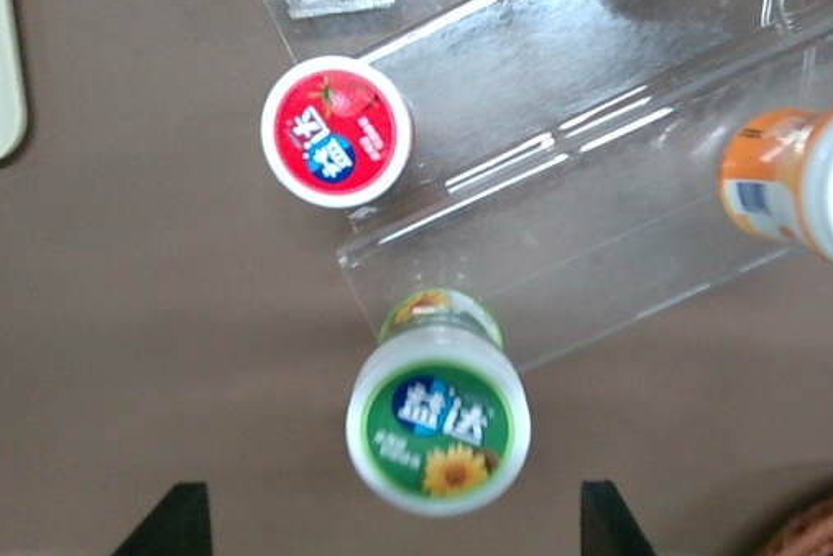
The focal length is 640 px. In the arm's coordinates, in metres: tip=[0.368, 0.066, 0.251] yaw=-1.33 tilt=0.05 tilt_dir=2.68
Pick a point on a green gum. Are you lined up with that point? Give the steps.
Green gum: at (437, 421)
Going straight down, the gripper lands at: (412, 434)
Gap right in the picture: about 0.008 m
Gap up in the picture: about 0.003 m
Picture right, in the arm's axes = (cos(yaw), sin(yaw)) = (cos(-1.33), sin(-1.33)) = (0.238, -0.971)
Picture up, in the arm's axes = (-sin(yaw), cos(yaw)) = (0.971, 0.238)
Move = gap right * picture right + gap up * picture up = 0.008 * (0.238, -0.971) + 0.003 * (0.971, 0.238) = (0.005, -0.007) m
Goal = tip + move = (0.368, 0.066) + (0.005, -0.007) = (0.373, 0.059) m
Distance to move = sqrt(0.005^2 + (-0.007)^2) = 0.009 m
Lined up (within 0.02 m)? 0.009 < 0.02, so yes
